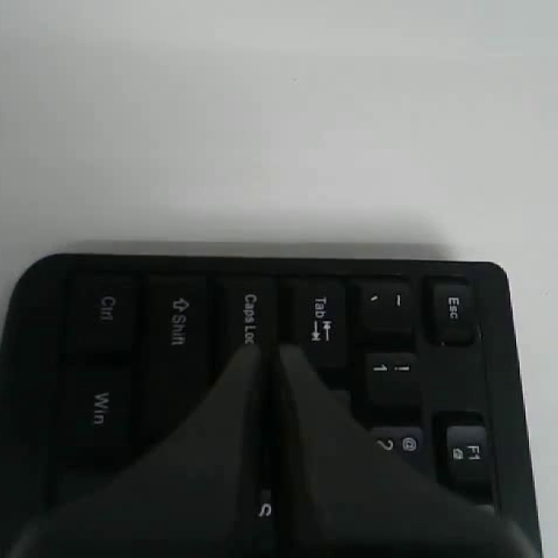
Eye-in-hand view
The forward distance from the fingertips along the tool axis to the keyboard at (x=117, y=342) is 3 cm.
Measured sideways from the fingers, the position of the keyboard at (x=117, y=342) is 4 cm to the left.
